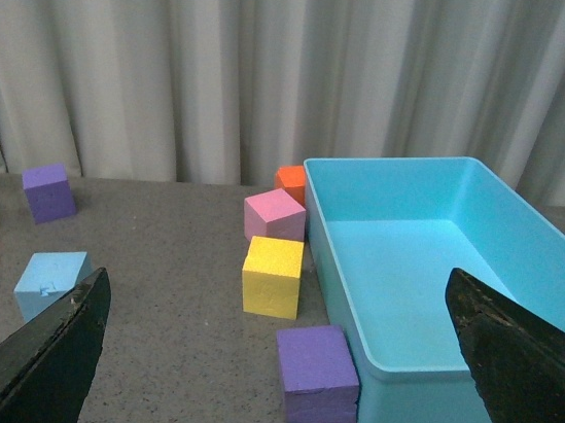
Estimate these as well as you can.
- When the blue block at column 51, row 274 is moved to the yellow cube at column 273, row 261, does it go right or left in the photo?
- right
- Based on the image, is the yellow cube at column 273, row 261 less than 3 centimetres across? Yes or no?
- no
